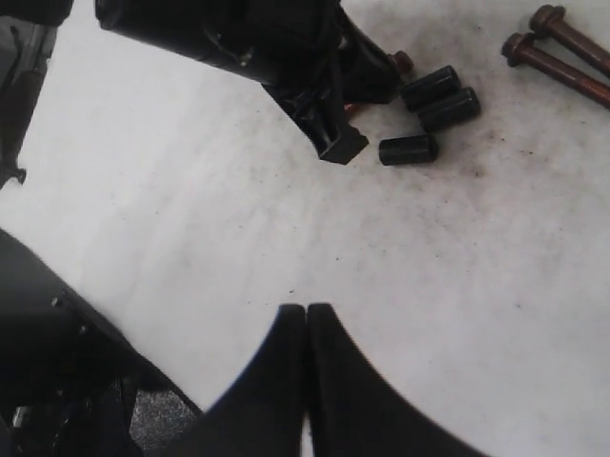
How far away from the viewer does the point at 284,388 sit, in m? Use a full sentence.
The range from the camera to the point at 284,388 is 0.078 m.
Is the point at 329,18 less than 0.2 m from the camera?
no
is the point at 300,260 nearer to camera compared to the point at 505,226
no
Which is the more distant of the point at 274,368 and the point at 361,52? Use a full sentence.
Of the point at 274,368 and the point at 361,52, the more remote from the camera is the point at 361,52.
